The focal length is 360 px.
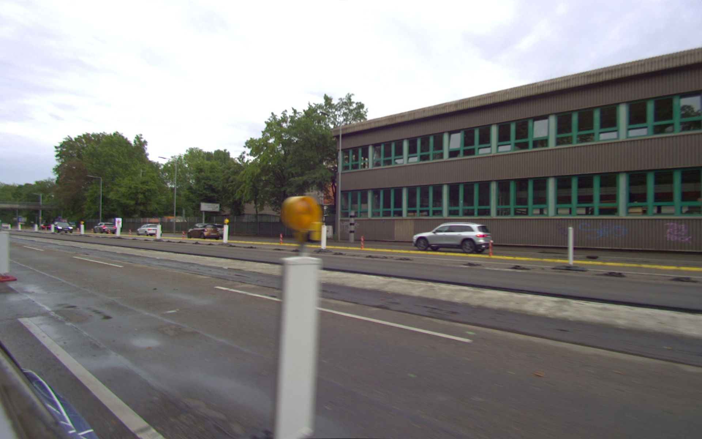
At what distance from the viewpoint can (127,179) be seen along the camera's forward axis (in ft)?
214

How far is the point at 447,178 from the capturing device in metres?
27.6

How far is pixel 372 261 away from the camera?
11138mm

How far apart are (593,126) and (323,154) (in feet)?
73.7

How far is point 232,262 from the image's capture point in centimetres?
1115

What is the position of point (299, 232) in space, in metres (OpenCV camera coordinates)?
(-4.88, 1.49, 38.33)

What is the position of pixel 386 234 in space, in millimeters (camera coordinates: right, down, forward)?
(3463, 1341, 31132)

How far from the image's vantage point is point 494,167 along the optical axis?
2543cm

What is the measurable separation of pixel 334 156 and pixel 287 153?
15.4 ft

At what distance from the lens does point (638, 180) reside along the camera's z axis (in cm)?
2504

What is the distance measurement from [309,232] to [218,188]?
20.1 meters

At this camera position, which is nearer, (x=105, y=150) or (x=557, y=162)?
(x=557, y=162)

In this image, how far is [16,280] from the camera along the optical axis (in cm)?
757

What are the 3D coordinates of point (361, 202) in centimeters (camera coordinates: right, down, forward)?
(139, -135, 3319)

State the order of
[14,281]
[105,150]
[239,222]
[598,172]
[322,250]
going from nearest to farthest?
[14,281] < [322,250] < [598,172] < [239,222] < [105,150]

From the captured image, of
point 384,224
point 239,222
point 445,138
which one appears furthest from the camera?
point 239,222

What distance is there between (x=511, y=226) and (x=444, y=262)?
52.4 feet

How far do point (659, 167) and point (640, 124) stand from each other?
2577mm

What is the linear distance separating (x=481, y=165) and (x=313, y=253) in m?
17.4

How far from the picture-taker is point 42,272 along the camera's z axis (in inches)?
343

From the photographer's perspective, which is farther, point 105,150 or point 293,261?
point 105,150

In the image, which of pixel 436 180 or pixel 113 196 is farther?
pixel 113 196

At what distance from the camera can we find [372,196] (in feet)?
106
